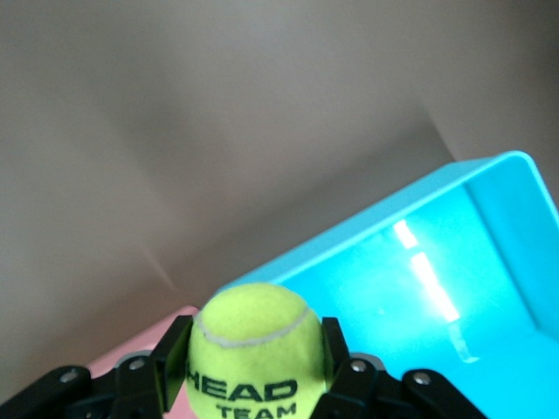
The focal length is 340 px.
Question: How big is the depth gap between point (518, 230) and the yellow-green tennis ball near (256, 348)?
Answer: approx. 187 millimeters

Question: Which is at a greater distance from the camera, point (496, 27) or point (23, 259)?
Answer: point (23, 259)

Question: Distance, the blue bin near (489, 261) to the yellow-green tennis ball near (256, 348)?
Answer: approx. 341 millimeters

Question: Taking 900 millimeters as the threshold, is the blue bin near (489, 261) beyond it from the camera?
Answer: no

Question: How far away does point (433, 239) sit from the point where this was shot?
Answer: approx. 369 millimeters

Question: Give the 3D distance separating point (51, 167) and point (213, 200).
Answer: approx. 182 millimeters

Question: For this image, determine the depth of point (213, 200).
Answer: approx. 368 millimeters

